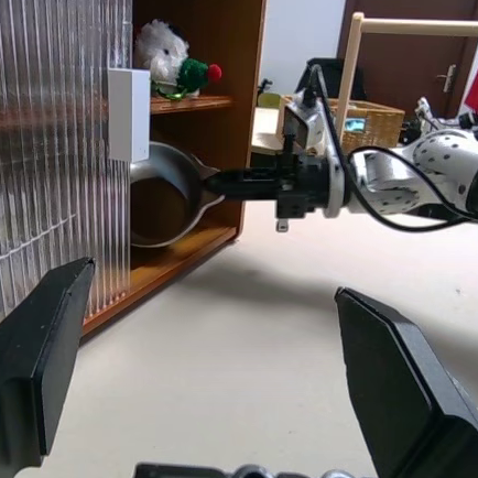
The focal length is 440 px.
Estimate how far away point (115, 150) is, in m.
0.29
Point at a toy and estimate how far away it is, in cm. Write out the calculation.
Pixel: (180, 76)
Opposite edges: (137, 37), (199, 89)
Size in the image = sqrt((199 - 137)^2 + (89 - 37)^2) = 81 px
True size ≈ 6.8 cm
Depth = focal length * true size / size in the image = 440 * 6.8 / 81 = 36.9 cm
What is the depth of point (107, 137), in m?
0.29
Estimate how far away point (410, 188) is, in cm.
36.7
